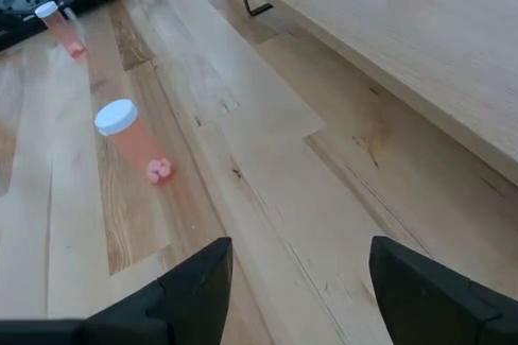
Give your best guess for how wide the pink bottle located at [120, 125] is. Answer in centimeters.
2.4cm
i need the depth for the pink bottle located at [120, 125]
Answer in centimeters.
21.6cm
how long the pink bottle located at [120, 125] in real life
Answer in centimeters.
6.6cm
